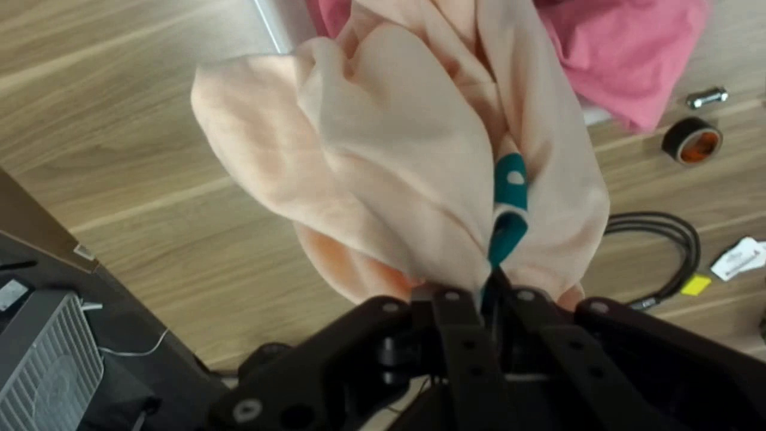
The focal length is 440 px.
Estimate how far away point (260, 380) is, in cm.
9.2
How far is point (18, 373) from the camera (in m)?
1.374
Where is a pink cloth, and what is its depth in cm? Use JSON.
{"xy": [623, 39], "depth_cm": 31.2}
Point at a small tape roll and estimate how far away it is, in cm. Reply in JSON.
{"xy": [692, 141], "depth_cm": 46.3}
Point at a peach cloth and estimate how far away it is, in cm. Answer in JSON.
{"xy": [362, 127], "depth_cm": 14.0}
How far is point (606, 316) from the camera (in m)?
0.116
